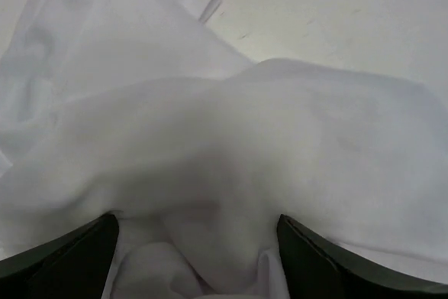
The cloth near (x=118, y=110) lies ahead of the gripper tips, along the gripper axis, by 3.9 cm.
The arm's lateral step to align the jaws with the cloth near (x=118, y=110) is 3.8 cm to the left.
